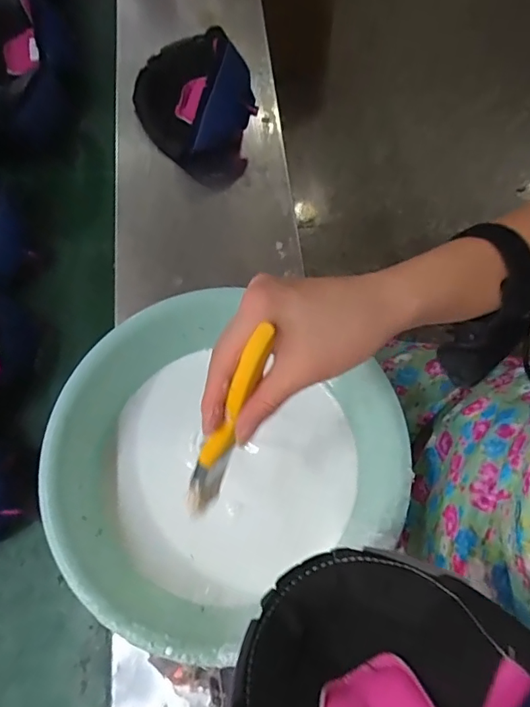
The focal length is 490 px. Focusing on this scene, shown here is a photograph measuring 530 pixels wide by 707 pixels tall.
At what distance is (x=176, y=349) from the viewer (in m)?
0.51

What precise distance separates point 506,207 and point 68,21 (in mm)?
1360

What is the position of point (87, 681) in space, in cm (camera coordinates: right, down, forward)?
(-17.4, 32.2, 47.6)

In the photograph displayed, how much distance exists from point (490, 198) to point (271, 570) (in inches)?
57.03

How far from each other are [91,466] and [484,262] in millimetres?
377

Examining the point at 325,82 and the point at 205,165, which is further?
the point at 325,82

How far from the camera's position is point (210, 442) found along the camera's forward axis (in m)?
0.31

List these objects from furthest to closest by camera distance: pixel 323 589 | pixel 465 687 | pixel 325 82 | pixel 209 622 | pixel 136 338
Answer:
1. pixel 325 82
2. pixel 136 338
3. pixel 209 622
4. pixel 323 589
5. pixel 465 687

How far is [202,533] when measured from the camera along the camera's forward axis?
46.2 centimetres

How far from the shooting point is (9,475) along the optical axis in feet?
1.69

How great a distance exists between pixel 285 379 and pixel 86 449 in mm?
261

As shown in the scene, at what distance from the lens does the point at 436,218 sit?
1.55 m

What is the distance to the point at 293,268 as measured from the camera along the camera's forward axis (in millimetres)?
628

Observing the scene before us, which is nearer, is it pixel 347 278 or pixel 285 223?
pixel 347 278

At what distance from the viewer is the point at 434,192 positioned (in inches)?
59.71

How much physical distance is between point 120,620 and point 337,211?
146.7 centimetres

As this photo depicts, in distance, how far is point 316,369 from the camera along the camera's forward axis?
28.4 centimetres

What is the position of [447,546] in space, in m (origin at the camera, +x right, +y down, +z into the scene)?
(0.145, 0.152, 0.384)

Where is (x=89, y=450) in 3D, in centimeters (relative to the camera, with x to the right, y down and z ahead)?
(-16.7, 9.2, 46.3)

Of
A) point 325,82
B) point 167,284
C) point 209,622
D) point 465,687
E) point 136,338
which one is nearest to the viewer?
point 465,687

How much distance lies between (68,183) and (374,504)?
0.57 m

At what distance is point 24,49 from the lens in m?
0.71
